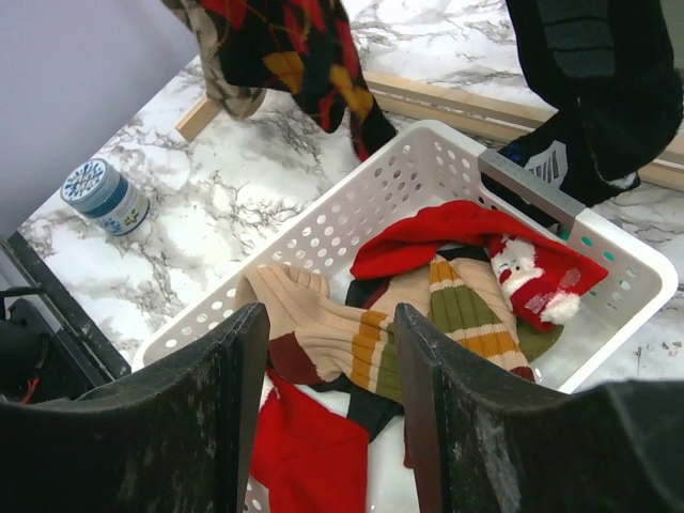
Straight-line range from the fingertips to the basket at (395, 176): 23cm.
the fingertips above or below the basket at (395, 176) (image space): Below.
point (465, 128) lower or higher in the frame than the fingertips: Higher.
